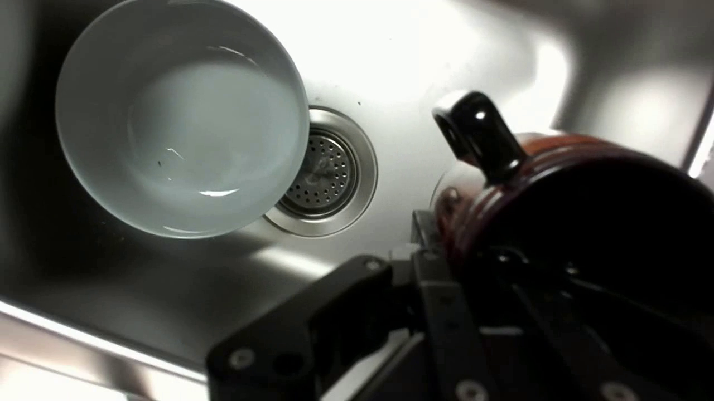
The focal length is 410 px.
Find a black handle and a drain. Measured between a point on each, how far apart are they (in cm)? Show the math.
Black handle: at (486, 137), depth ≈ 13.5 cm
Drain: at (328, 178), depth ≈ 37.7 cm
Offset in the image plane ≈ 7.1 cm
Depth offset = 37.7 - 13.5 = 24.2 cm
Distance = √(offset in the image plane² + depth offset²) = √(7.1² + 24.2²) = 25.2 cm
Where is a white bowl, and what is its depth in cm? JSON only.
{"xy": [183, 120], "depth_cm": 35.7}
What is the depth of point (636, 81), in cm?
34.4
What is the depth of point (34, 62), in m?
0.294
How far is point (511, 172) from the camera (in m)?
0.135
